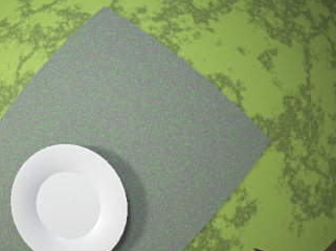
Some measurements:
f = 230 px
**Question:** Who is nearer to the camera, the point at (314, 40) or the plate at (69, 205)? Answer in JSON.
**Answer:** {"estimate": "plate at (69, 205)"}

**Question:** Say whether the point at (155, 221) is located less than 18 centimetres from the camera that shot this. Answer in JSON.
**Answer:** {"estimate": false}

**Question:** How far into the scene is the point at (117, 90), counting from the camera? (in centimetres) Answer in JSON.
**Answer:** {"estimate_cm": 31.4}

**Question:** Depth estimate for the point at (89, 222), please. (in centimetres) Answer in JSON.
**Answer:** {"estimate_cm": 27.5}

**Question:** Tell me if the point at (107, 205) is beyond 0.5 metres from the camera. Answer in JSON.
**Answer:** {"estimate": false}

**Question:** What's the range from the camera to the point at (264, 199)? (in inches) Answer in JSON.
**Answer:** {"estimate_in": 12.4}

